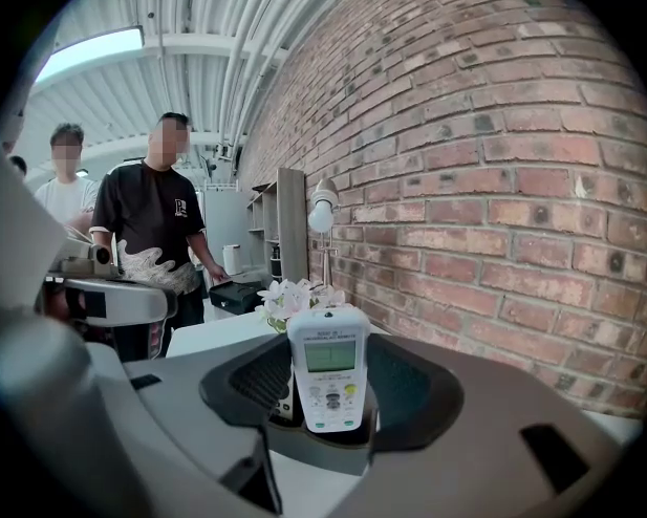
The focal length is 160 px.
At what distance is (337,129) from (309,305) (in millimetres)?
608

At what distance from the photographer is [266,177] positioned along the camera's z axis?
1258 mm

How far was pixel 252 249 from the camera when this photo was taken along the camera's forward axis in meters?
1.436

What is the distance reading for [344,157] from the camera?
49.0 cm

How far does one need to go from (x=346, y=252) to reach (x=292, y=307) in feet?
1.072

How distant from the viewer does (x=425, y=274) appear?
330mm

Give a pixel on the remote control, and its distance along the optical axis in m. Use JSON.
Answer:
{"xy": [327, 374], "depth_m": 0.088}

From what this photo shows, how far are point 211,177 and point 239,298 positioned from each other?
373.4 centimetres

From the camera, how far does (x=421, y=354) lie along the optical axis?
61 mm

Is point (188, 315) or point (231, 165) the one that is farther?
point (231, 165)

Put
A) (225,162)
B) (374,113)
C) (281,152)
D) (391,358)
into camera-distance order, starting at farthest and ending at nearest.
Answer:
1. (225,162)
2. (281,152)
3. (374,113)
4. (391,358)

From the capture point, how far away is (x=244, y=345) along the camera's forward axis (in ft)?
0.241

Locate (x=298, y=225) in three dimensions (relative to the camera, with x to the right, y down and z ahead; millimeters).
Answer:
(-118, -154, 729)

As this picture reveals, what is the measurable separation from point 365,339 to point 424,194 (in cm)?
35.2

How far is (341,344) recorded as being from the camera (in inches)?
3.40

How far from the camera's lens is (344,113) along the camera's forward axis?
1.470 ft

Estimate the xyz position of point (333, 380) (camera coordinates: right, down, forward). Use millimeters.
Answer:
(6, 79, 89)

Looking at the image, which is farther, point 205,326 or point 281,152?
point 281,152
